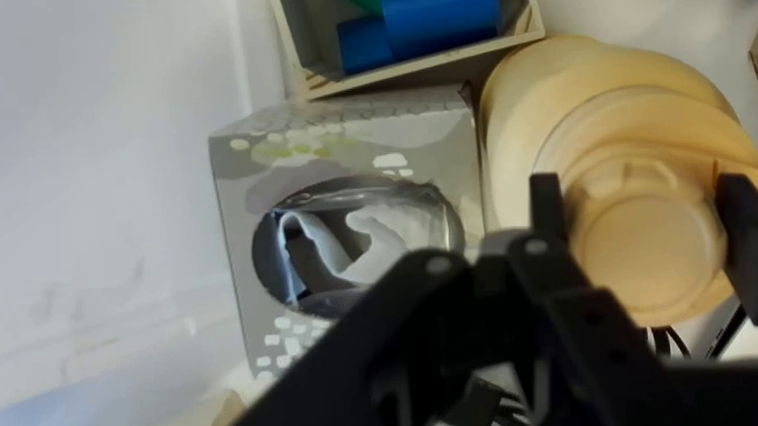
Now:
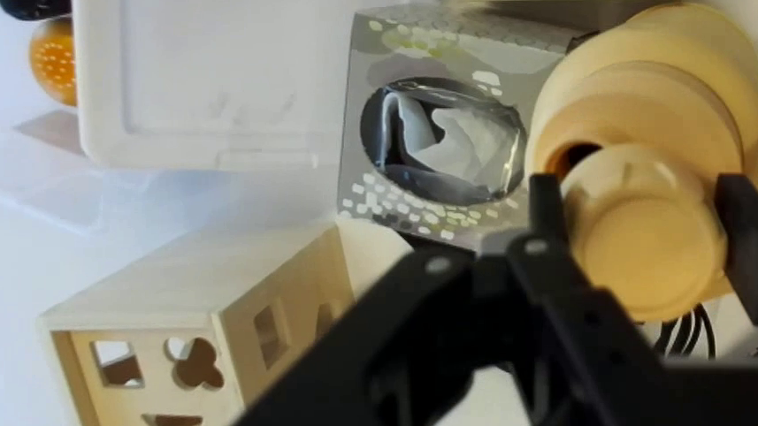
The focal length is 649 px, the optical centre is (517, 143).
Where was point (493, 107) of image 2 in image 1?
[406, 190]
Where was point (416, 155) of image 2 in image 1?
[341, 273]
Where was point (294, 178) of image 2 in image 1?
[168, 355]
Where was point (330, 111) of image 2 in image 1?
[196, 263]
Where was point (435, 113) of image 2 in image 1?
[349, 218]
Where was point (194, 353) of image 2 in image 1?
out of view
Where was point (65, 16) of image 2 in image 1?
out of view
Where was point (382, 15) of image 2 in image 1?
[243, 130]
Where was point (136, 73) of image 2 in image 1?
out of view
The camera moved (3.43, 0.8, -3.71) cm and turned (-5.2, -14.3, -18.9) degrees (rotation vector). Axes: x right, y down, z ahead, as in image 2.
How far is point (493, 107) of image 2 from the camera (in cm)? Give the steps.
Match in image 1: (406, 190)
Lens distortion: small
Corrected for the turn = (406, 190) rotated by (5.2, 14.3, 18.9) degrees = (567, 120)
Parallax in x = 567 - 493 = 74 px
Pixels from centre = 567 - 517 = 50 px
Depth = (focal length * move right - pixels from centre * move ahead) / parallax = (649 * 3.43 - 50 * (-3.71)) / 74 = (2226.07 - (-185.5)) / 74 = 2411.57 / 74 = 32.6 cm
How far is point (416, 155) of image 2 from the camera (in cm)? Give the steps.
Match in image 1: (341, 273)
Lens distortion: small
Corrected for the turn = (341, 273) rotated by (5.2, 14.3, 18.9) degrees = (484, 175)
Parallax in x = 484 - 416 = 68 px
Pixels from centre = 484 - 517 = -33 px
Depth = (focal length * move right - pixels from centre * move ahead) / parallax = (649 * 3.43 - (-33) * (-3.71)) / 68 = (2226.07 - 122.43) / 68 = 2103.64 / 68 = 30.9 cm
